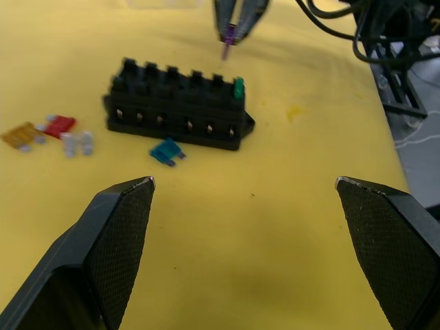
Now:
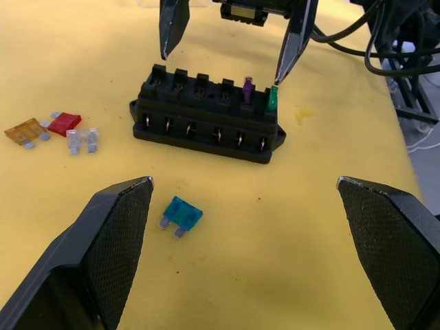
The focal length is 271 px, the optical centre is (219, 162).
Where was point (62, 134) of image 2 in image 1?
[57, 137]
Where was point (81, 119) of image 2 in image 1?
[75, 122]
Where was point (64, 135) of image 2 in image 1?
[59, 138]
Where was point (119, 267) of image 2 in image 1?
on the gripper
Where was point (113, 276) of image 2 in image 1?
on the gripper
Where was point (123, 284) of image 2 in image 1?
on the gripper
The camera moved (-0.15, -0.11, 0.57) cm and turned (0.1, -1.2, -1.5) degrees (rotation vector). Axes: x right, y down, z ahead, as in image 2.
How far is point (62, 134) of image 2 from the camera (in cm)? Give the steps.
Same point in image 1: (57, 137)
Lens distortion: small
Corrected for the turn = (57, 137) rotated by (-0.1, 1.2, 1.5) degrees = (65, 134)
Shift in x = 65 - 62 = 3 px, too small to triangulate
Depth by eye: about 17.1 cm
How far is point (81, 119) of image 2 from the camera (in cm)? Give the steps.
Same point in image 1: (75, 122)
Lens distortion: small
Corrected for the turn = (75, 122) rotated by (-0.1, 1.2, 1.5) degrees = (83, 119)
Shift in x = 83 - 81 = 2 px, too small to triangulate
Depth by eye: about 18.2 cm
